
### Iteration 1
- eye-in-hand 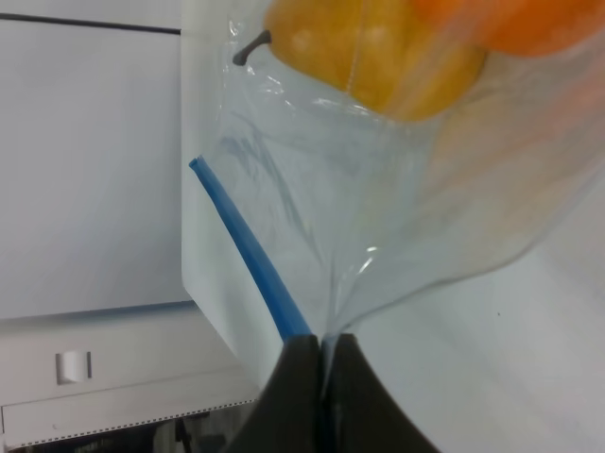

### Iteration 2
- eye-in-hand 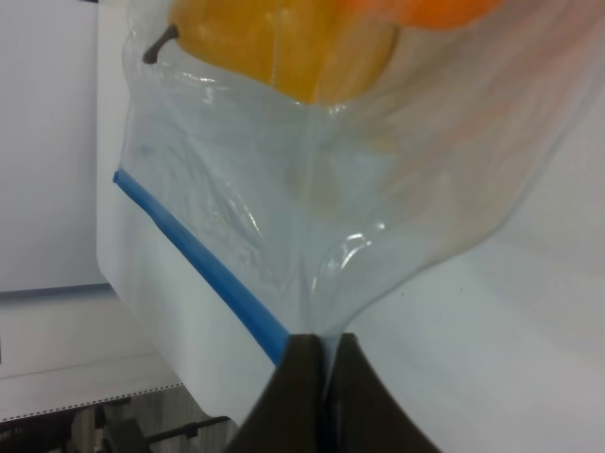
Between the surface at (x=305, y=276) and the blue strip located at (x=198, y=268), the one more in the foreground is the surface at (x=305, y=276).
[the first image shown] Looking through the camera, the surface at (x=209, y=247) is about 65.2 centimetres away.
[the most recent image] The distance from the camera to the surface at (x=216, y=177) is 42.4 centimetres.
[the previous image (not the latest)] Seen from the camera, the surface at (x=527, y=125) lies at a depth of 23.4 centimetres.
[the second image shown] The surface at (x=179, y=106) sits 47.9 centimetres from the camera.
